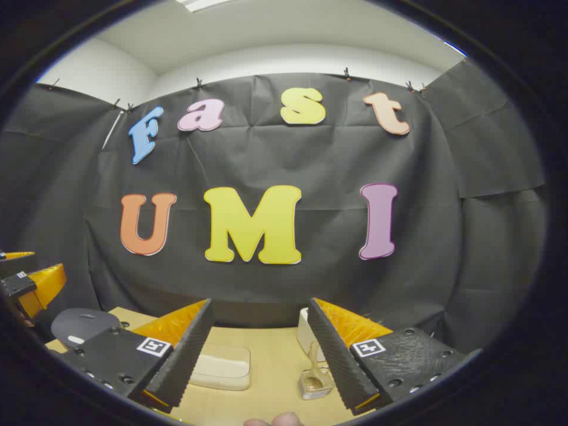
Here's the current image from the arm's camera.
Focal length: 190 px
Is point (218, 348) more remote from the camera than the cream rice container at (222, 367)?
yep
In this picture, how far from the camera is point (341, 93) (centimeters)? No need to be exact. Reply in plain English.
The camera is 76 cm from point (341, 93).
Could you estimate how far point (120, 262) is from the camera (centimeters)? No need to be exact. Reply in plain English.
Its depth is about 61 cm.
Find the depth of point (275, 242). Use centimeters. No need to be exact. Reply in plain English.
Somewhere near 64 cm.
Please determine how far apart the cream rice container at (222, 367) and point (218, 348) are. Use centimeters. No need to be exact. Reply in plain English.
Looks like 12 cm.
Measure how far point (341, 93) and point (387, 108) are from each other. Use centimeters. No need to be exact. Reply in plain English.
Around 23 cm.
